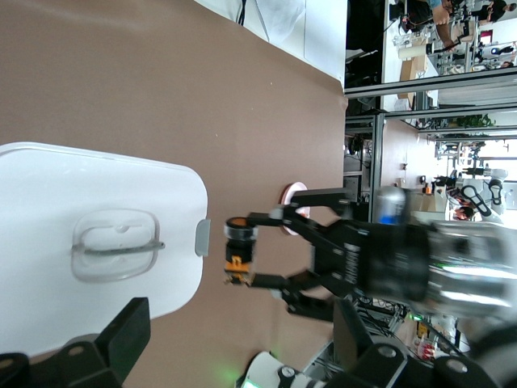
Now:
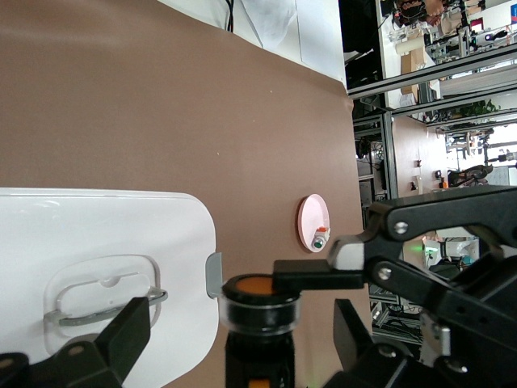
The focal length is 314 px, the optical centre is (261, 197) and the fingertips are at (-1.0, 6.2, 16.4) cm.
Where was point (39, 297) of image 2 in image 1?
[69, 232]
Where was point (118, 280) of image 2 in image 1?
[127, 228]
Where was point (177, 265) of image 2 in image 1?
[173, 224]
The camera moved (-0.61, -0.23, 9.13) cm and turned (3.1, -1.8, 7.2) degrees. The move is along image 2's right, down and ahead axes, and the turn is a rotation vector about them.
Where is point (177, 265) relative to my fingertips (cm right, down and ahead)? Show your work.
Match in image 1: (173, 224)
Lens distortion: small
With the camera's turn undone = (173, 224) rotated by (-3.1, 1.8, -7.2) degrees = (188, 251)
Shift in y = 251 - 265 = -14 px
Pixels from centre = 251 - 197 = 54 px
Depth = (focal length · move down - pixels from centre · move ahead) / shift = (314 · (-0.23) - 54 · 9.13) / (-14) = (-72.22 - 493.02) / (-14) = -565.24 / (-14) = 40.4 cm
Right of the camera = (x - centre x) · depth / focal length = (177 - 261) · 40.4 / 314 = -10.8 cm
Down from the camera = (y - centre y) · depth / focal length = (265 - 197) · 40.4 / 314 = 8.7 cm
Offset = (right, down, depth) - fingertips = (-10.8, 8.7, 40.4) - (-1.0, 6.2, 16.4) = (-9.8, 2.5, 24.0) cm
Is that point where the fingertips would close? no
